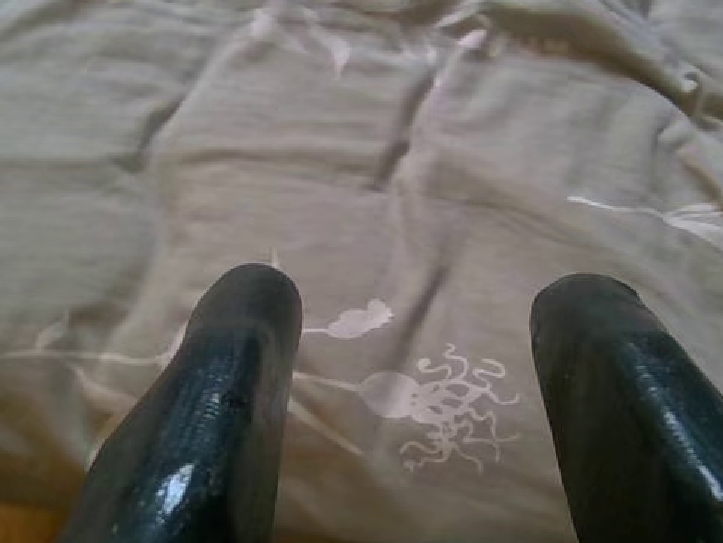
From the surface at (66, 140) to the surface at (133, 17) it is 0.089 m.
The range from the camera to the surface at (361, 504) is 0.288 m.
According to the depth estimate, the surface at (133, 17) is 0.362 m from the camera.
